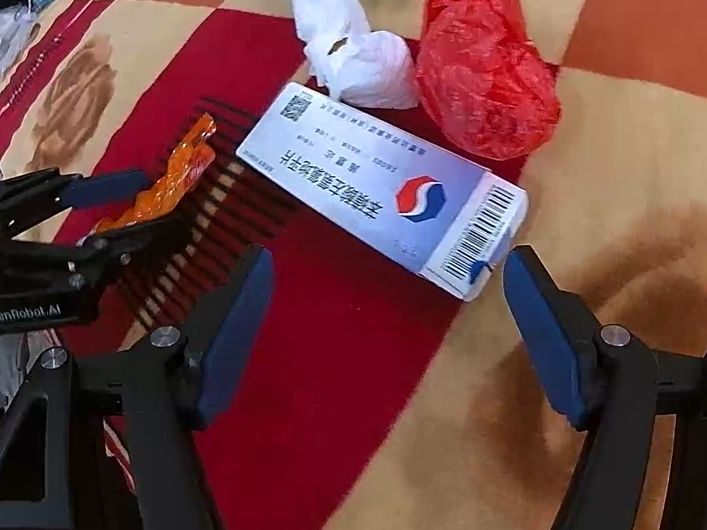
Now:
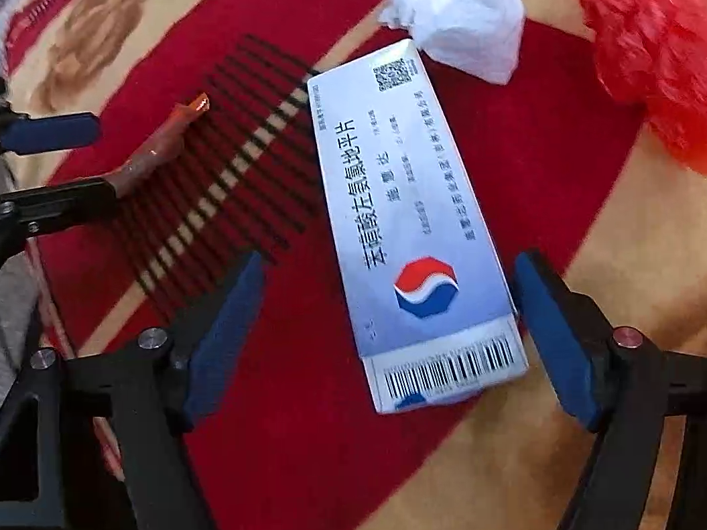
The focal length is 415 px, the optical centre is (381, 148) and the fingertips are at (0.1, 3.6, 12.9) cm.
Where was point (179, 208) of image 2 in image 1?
[164, 255]
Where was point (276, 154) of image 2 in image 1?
[239, 195]
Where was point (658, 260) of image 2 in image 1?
[563, 229]
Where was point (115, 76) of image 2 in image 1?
[96, 148]
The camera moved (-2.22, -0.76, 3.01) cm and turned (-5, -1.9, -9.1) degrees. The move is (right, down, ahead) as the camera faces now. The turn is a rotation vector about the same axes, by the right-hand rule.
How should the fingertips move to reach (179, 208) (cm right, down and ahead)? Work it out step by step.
Match in image 1: (164, 255)
Lens distortion: too large to triangulate
Estimated depth: about 17.3 cm
Right of the camera: about -9.3 cm
Down from the camera: about 2.8 cm
From the fingertips = (right, down, depth) - fingertips = (-9.3, 2.8, 17.3) - (0.1, 3.6, 12.9) = (-9.4, -0.8, 4.4) cm
Is that point where the fingertips would close? no
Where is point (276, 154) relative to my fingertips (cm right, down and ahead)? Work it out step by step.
Match in image 1: (239, 195)
Lens distortion: too large to triangulate
Estimated depth: about 17.3 cm
Right of the camera = (x - centre x) * depth / focal length = (276 - 381) * 17.3 / 415 = -4.4 cm
Down from the camera = (y - centre y) * depth / focal length = (154 - 148) * 17.3 / 415 = 0.3 cm
From the fingertips = (right, down, depth) - fingertips = (-4.4, 0.3, 17.3) - (0.1, 3.6, 12.9) = (-4.5, -3.3, 4.4) cm
Is that point where the fingertips would close? no
